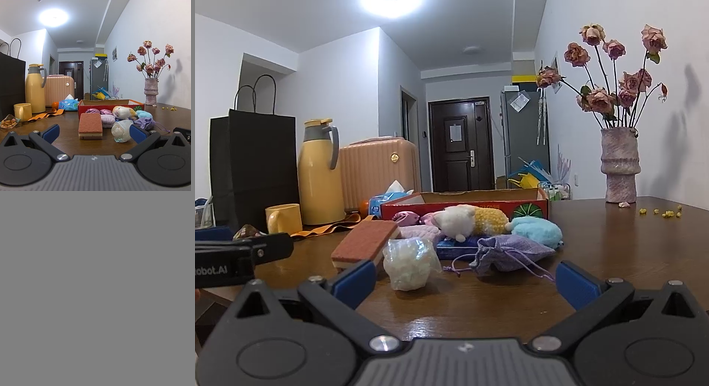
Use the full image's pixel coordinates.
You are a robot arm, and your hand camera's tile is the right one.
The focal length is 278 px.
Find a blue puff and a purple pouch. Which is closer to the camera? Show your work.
Blue puff: pixel (535, 230), depth ≈ 40.8 cm
Purple pouch: pixel (511, 252), depth ≈ 31.2 cm
Comparison: 31.2 < 40.8
Closer to the camera: purple pouch
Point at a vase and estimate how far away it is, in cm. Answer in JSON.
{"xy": [621, 166], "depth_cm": 74.4}
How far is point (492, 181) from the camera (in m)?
5.042
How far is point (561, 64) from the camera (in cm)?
212.2
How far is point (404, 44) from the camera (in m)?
3.457
